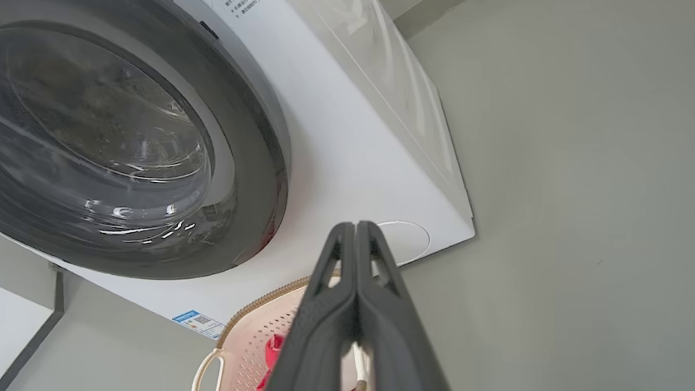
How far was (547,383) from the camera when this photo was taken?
0.41m

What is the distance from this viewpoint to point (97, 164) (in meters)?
0.53

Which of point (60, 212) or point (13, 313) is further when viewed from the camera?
point (13, 313)

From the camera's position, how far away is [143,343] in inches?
40.81

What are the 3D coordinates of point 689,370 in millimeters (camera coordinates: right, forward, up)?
(287, 345, -147)

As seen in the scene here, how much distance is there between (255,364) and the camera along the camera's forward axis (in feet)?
2.02

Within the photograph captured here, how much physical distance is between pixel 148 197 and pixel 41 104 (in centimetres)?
16.8

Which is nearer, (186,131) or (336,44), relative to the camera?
(336,44)

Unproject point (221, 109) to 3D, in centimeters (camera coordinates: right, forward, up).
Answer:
(-11.8, 37.0, 8.0)

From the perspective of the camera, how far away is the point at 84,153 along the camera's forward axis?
20.25 inches

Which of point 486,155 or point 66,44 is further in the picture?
point 486,155

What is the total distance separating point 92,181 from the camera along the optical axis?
0.54 metres

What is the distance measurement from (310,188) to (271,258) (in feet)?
0.52

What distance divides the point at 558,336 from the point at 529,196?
0.627 ft

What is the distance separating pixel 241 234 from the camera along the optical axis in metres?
0.50

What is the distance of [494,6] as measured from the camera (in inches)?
35.35

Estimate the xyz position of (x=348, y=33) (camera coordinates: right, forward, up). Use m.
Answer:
(0.000, 0.439, 0.180)

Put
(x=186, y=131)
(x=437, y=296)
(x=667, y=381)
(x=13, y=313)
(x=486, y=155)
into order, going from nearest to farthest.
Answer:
(x=667, y=381)
(x=186, y=131)
(x=437, y=296)
(x=486, y=155)
(x=13, y=313)

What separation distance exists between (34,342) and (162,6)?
5.822 ft

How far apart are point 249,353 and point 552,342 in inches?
16.25

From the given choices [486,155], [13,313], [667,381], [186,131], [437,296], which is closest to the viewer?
[667,381]

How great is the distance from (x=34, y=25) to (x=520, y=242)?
572 millimetres

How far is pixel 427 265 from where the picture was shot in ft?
1.96
